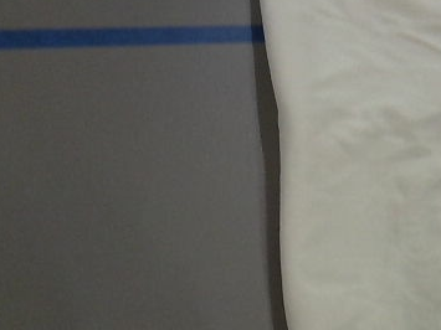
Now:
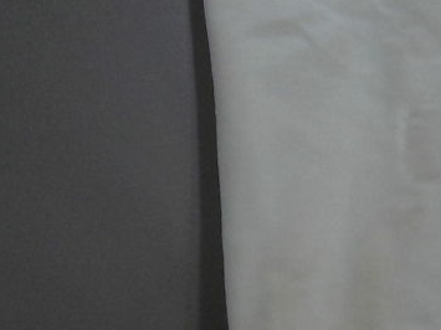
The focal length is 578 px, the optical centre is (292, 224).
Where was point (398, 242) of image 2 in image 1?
out of view
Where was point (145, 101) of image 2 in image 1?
out of view
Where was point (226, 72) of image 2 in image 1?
out of view
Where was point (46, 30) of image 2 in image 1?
out of view
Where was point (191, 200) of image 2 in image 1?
out of view
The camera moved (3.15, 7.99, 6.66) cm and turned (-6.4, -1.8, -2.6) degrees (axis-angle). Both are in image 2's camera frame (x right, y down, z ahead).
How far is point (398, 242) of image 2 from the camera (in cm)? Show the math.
Match in image 1: out of view, so can't triangulate
Depth by eye ≈ 17.5 cm
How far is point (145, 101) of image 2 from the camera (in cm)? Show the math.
Match in image 1: out of view, so can't triangulate
Depth by eye ≈ 17.3 cm
